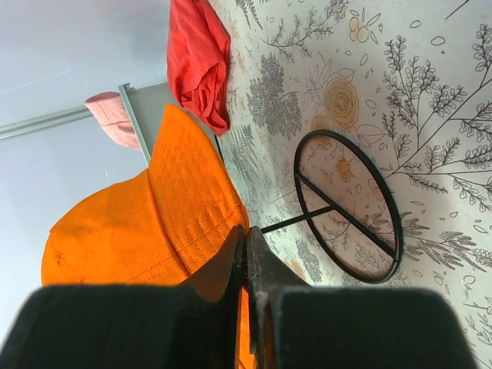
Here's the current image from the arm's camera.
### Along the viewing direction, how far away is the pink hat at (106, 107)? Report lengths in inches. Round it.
21 inches

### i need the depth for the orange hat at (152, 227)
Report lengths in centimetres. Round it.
18 centimetres

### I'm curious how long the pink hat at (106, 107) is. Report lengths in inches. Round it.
4 inches

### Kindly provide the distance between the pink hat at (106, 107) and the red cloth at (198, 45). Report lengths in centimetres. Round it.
23 centimetres

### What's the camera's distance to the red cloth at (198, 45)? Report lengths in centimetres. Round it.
39 centimetres

